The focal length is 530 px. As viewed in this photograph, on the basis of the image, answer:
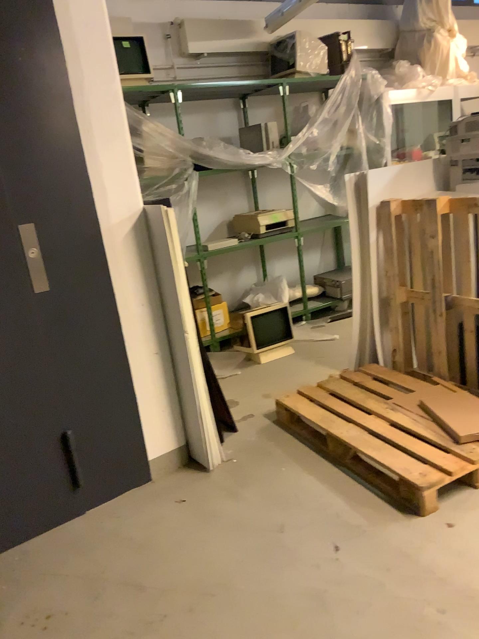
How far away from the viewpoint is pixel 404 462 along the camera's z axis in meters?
2.41

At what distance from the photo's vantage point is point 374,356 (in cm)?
362

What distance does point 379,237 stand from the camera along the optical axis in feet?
11.1

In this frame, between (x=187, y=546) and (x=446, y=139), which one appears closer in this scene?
(x=187, y=546)

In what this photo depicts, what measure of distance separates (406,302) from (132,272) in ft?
5.84

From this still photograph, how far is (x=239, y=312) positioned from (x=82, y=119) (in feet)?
8.37

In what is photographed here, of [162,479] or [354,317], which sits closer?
[162,479]

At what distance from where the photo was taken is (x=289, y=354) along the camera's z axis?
14.5ft

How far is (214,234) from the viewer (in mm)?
4777

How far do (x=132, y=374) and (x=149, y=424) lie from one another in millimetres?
306

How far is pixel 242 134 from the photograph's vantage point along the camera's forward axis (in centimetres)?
468

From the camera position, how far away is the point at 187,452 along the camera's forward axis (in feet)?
9.64

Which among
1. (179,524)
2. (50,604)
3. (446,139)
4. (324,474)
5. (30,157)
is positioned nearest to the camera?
(50,604)

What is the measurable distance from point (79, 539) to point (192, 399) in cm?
83

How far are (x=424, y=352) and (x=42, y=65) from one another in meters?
2.62

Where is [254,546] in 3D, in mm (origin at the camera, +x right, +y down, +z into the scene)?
(67, 978, 2217)

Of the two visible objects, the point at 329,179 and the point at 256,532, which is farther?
the point at 329,179

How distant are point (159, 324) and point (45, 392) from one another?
25.0 inches

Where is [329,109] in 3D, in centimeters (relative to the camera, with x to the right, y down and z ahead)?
(82, -183, 480)

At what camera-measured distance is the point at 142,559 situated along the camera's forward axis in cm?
224

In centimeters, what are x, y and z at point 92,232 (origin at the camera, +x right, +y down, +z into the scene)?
(-68, -37, 246)

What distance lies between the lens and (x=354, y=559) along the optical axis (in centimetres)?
206

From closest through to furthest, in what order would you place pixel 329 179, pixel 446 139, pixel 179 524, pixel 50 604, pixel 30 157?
1. pixel 50 604
2. pixel 30 157
3. pixel 179 524
4. pixel 446 139
5. pixel 329 179
